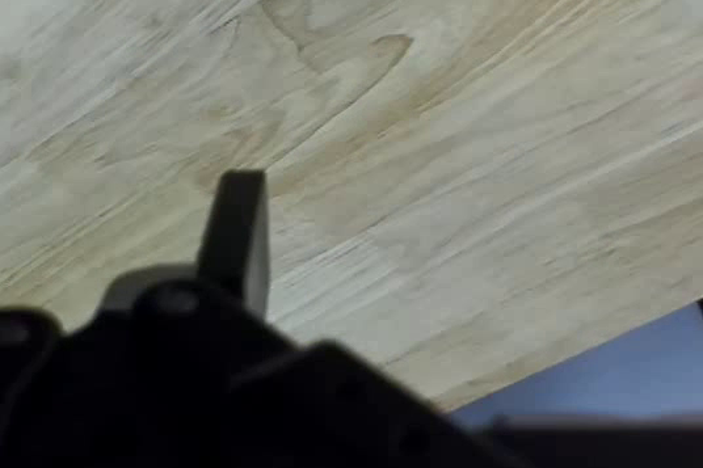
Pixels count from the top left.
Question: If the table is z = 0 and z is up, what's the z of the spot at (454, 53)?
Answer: Its height is 0.000 m.

